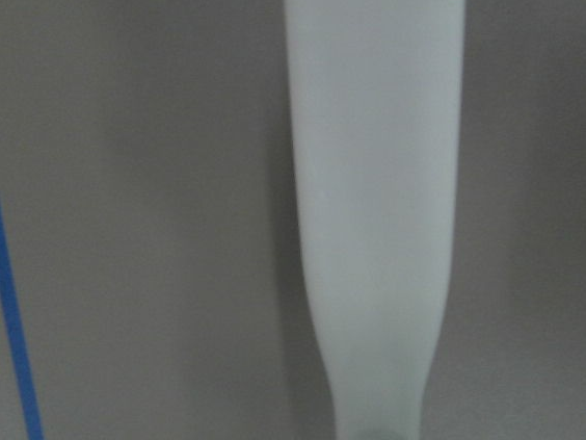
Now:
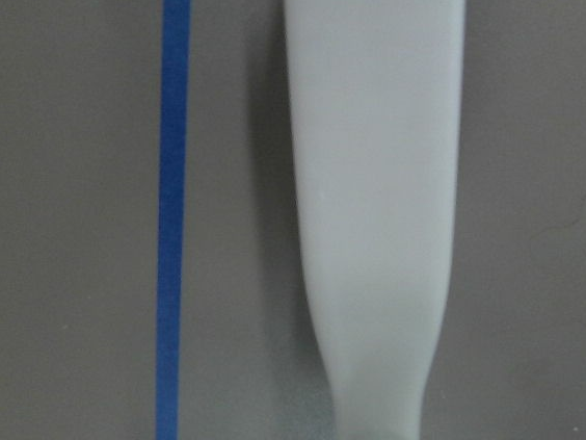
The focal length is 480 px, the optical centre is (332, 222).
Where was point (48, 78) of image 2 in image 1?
out of view
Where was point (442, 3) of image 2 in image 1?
moved
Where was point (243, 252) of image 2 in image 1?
out of view
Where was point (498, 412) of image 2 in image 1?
out of view
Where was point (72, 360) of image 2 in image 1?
out of view
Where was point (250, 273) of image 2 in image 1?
out of view
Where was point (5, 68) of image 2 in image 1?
out of view
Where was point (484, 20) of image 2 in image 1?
out of view
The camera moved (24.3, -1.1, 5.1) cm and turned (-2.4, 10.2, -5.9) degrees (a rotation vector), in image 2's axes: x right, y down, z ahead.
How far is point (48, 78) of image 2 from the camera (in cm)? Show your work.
In image 1: out of view, so can't triangulate
Estimated depth: about 18.0 cm
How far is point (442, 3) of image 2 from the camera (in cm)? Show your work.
In image 1: it moved, so can't triangulate
Estimated depth: about 10.9 cm
